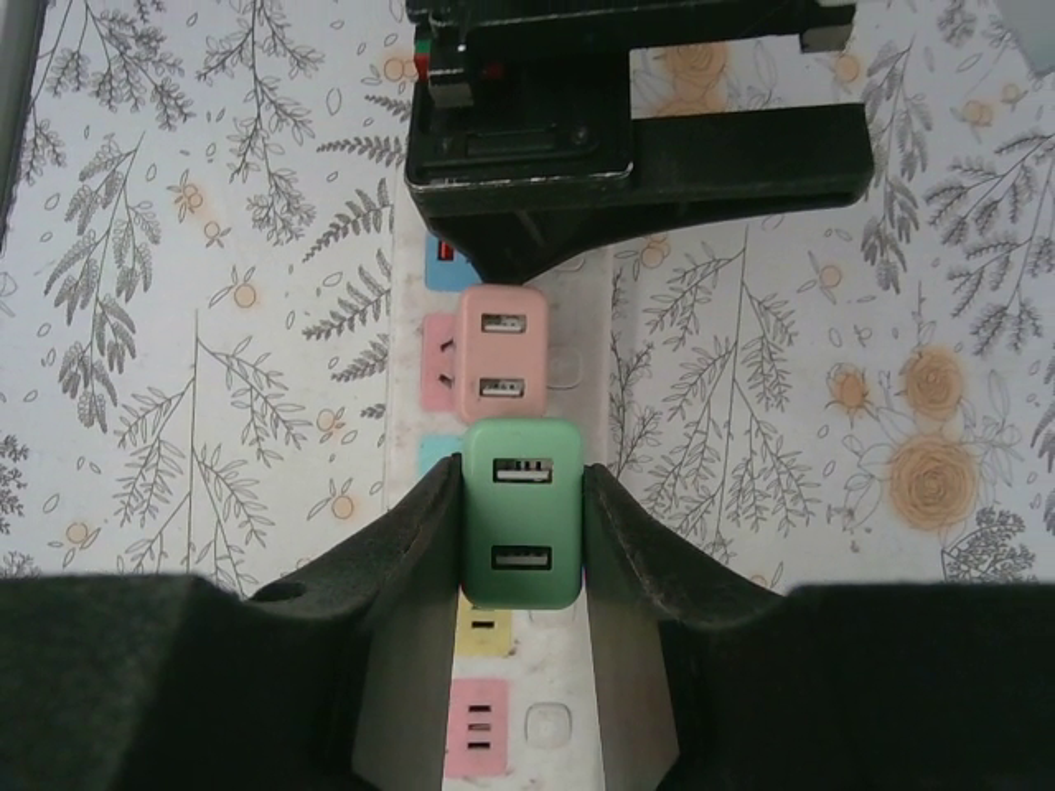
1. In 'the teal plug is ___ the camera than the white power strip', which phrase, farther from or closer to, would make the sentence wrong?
farther from
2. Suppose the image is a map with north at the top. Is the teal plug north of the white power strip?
yes
